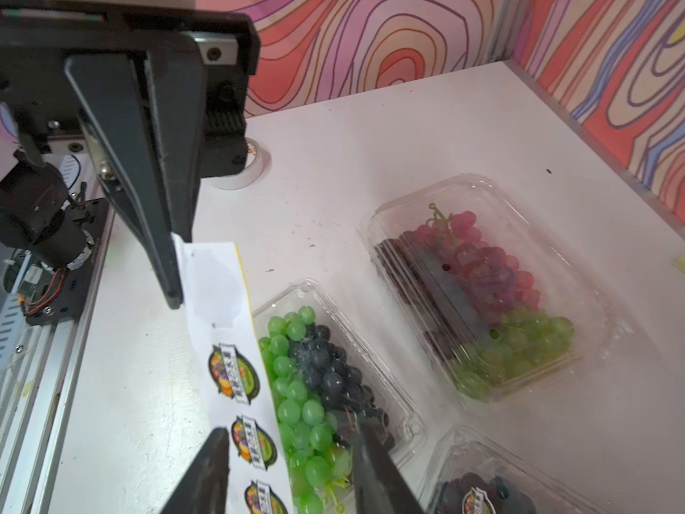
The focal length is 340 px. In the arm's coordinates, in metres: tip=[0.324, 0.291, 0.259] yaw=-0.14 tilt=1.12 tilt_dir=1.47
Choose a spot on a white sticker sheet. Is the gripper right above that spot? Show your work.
White sticker sheet: at (230, 358)
Where the gripper would land: (314, 496)
Error right in the picture ≈ -0.020 m
Error up in the picture ≈ 0.020 m
Picture right, in the arm's axes = (cos(yaw), sin(yaw)) = (cos(-0.14), sin(-0.14)) = (0.990, -0.140)
Picture up, in the arm's axes = (-sin(yaw), cos(yaw)) = (0.140, 0.990)
Move = error right × picture right + error up × picture up = -0.020 × (0.990, -0.140) + 0.020 × (0.140, 0.990) = (-0.017, 0.023) m
Goal = tip + move = (0.324, 0.291) + (-0.017, 0.023) = (0.307, 0.314) m
Length of the move = √((-0.017)² + 0.023²) = 0.029 m
Lined up (within 0.02 m)? 0.029 ≥ 0.02, so no
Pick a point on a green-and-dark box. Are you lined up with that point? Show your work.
Green-and-dark box: at (322, 393)
Where the gripper would land: (314, 496)
Error right in the picture ≈ 0.008 m
Error up in the picture ≈ 0.071 m
Picture right, in the arm's axes = (cos(yaw), sin(yaw)) = (cos(-0.14), sin(-0.14)) = (0.990, -0.140)
Picture up, in the arm's axes = (-sin(yaw), cos(yaw)) = (0.140, 0.990)
Move = error right × picture right + error up × picture up = 0.008 × (0.990, -0.140) + 0.071 × (0.140, 0.990) = (0.018, 0.069) m
Goal = tip + move = (0.324, 0.291) + (0.018, 0.069) = (0.342, 0.360) m
Length of the move = √(0.018² + 0.069²) = 0.071 m
Lined up (within 0.02 m)? 0.071 ≥ 0.02, so no
